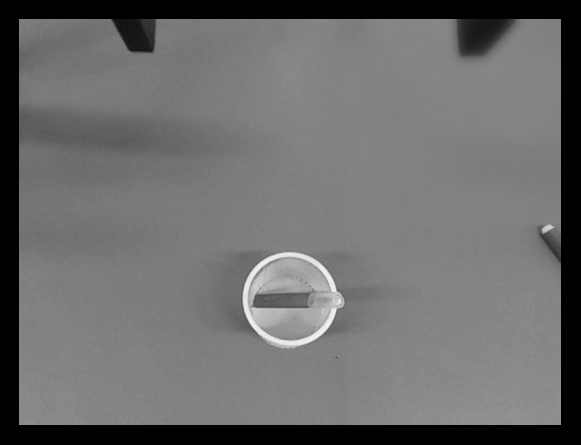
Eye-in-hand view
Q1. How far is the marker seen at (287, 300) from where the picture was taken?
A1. 53.8 cm.

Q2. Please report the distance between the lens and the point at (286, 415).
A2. 54.7 cm.

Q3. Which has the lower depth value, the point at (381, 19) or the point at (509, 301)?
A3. The point at (509, 301).

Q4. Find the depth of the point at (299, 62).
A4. 67.9 cm.

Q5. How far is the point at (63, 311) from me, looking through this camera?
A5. 56.7 cm.

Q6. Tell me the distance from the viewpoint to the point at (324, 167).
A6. 63.6 cm.

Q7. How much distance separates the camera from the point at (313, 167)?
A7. 63.5 cm.

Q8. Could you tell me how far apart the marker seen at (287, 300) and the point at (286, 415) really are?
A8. 12.4 cm.

